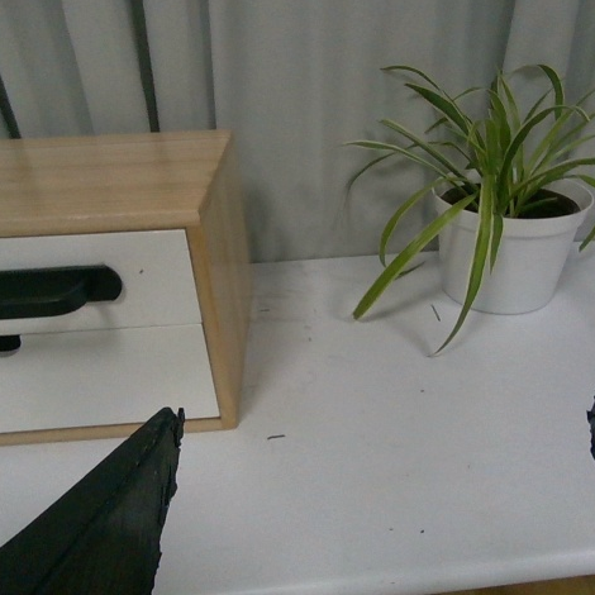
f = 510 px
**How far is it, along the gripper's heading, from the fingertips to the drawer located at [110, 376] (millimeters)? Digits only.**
247

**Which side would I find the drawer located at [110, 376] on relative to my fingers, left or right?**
left

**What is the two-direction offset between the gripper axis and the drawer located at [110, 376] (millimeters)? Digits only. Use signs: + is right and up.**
(-183, -193)

